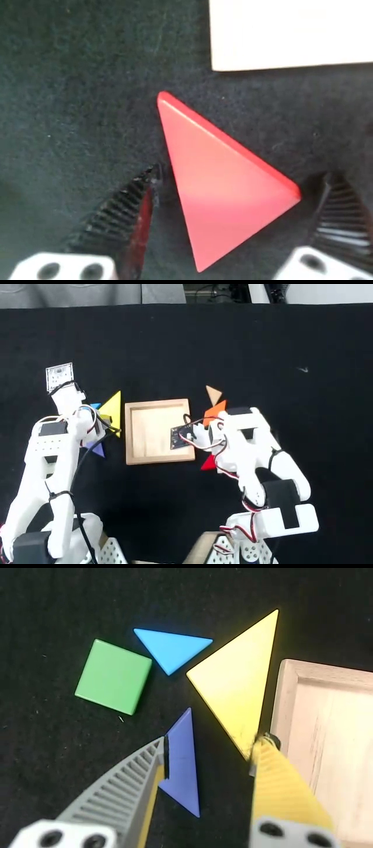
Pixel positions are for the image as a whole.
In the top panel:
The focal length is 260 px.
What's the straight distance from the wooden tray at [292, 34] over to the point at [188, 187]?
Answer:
7.4 centimeters
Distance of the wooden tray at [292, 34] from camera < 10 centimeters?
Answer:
yes
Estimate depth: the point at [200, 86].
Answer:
10.1 centimeters
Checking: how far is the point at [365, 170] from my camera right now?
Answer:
10.4 centimeters
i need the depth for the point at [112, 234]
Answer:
8.6 centimeters
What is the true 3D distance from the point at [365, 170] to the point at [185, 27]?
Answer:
8.8 centimeters
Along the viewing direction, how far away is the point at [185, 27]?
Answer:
9.1 centimeters
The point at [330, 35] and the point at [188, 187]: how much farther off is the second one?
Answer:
3.8 centimeters
